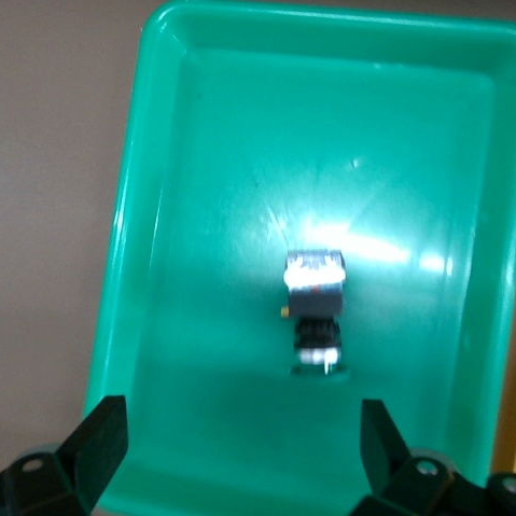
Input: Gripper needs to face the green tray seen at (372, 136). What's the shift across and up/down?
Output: 7.6 cm right and 12.7 cm up
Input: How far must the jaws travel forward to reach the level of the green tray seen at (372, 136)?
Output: 12.6 cm
